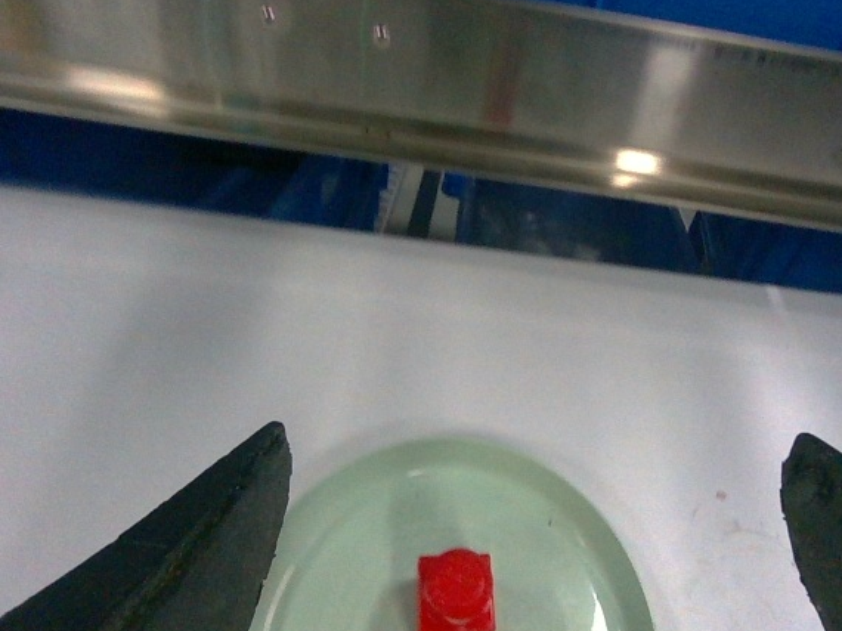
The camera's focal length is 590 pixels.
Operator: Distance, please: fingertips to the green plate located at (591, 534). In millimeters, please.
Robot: approx. 218 mm
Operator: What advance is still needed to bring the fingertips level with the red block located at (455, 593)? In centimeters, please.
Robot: approx. 6.7 cm
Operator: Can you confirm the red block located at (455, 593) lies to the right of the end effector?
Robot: no
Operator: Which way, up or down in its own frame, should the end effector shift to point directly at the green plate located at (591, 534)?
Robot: down
